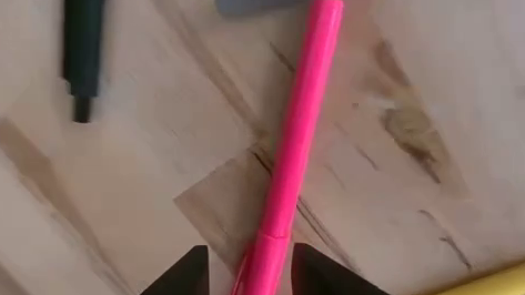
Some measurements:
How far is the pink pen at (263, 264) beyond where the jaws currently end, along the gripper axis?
1.9 centimeters
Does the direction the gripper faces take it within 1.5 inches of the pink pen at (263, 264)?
yep
